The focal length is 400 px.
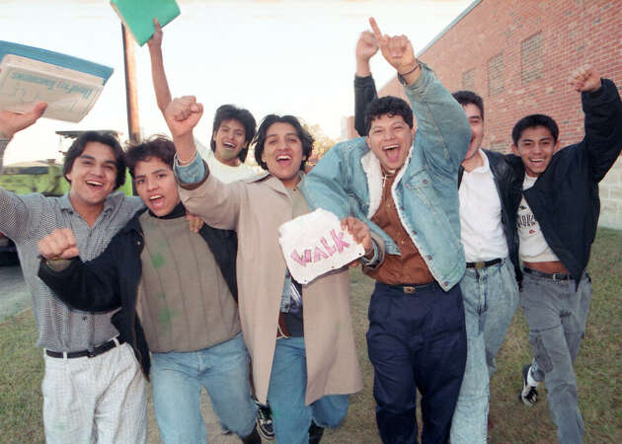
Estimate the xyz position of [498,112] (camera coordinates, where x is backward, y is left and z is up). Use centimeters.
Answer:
(-1492, -706, 411)

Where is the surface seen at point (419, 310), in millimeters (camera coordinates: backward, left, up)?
(-2461, -672, -550)

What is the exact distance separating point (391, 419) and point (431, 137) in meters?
1.79

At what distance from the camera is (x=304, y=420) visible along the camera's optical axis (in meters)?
2.75

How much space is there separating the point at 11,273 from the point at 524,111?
15.4 metres

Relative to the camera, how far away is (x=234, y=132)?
420 centimetres

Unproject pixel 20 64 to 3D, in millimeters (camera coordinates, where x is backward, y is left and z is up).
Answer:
(-1682, 1236, 669)

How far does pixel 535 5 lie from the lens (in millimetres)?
12016

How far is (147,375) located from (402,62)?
91.3 inches

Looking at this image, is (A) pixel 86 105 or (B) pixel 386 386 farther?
(B) pixel 386 386

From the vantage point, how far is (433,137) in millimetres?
2297

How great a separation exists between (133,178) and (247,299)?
3.52ft

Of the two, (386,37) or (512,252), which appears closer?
(386,37)

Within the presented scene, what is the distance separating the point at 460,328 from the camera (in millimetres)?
2547

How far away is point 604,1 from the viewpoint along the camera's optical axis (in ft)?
30.3

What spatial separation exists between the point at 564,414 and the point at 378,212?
1896mm

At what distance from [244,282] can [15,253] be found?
957 centimetres

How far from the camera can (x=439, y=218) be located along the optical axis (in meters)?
2.44

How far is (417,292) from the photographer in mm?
2484

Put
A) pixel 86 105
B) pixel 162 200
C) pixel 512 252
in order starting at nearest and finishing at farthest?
pixel 86 105, pixel 162 200, pixel 512 252

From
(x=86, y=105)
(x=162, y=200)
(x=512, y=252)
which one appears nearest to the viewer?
(x=86, y=105)

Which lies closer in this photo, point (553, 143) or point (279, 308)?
point (279, 308)

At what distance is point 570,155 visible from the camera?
2861mm
